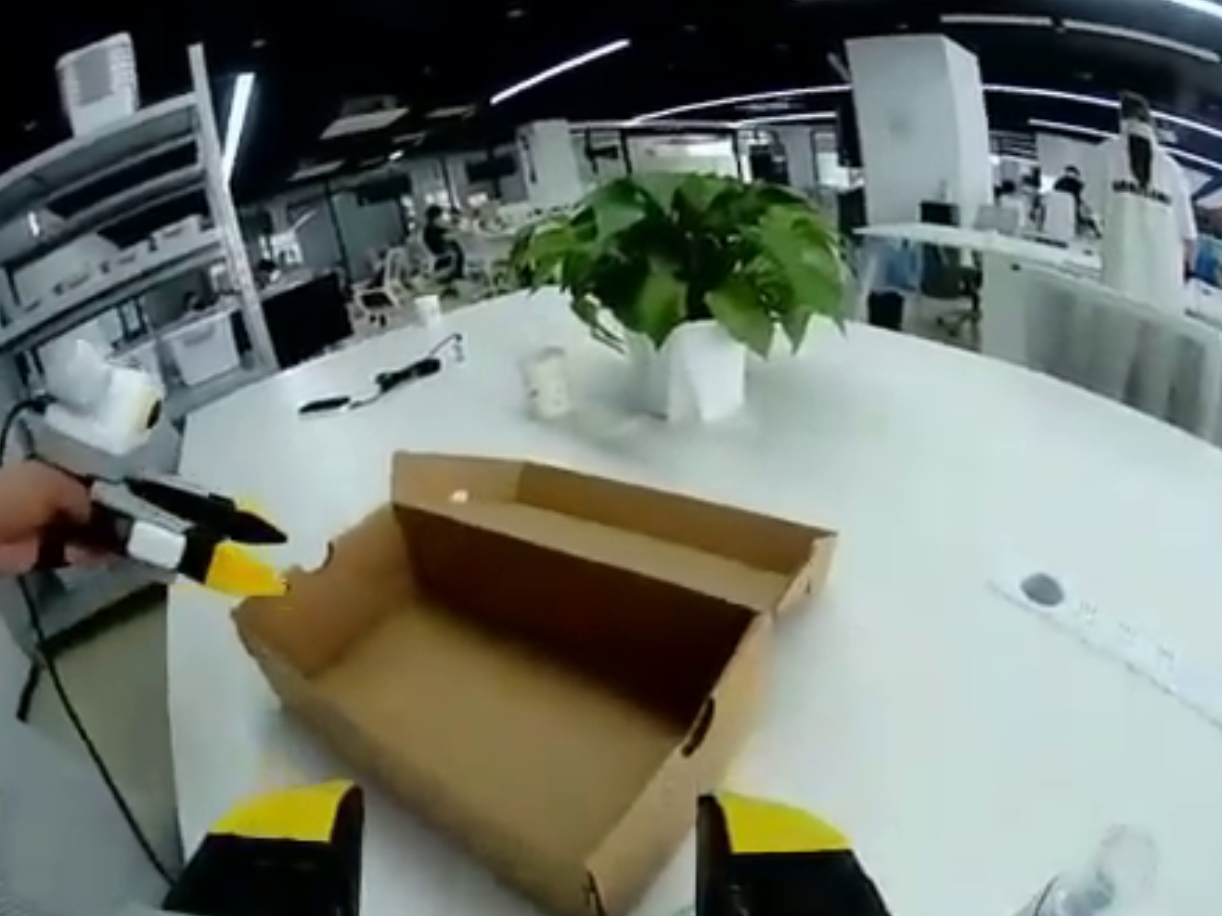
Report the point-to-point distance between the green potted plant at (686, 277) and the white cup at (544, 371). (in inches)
9
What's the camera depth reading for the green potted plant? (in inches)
22
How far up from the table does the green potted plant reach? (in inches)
11
